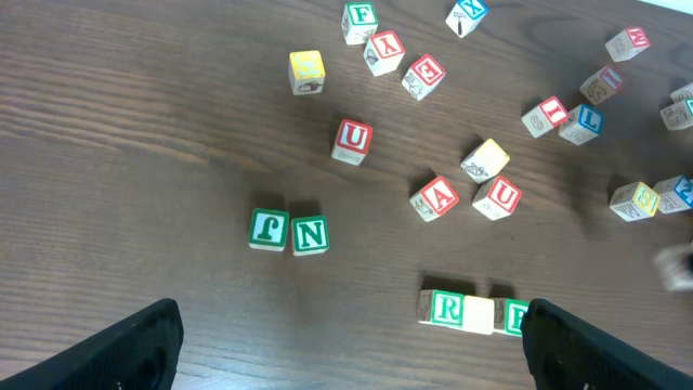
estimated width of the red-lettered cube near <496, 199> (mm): 38
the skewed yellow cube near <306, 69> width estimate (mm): 34
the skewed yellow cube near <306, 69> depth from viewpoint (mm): 341
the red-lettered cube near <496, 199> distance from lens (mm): 345
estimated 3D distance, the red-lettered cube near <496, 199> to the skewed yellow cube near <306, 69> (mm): 225
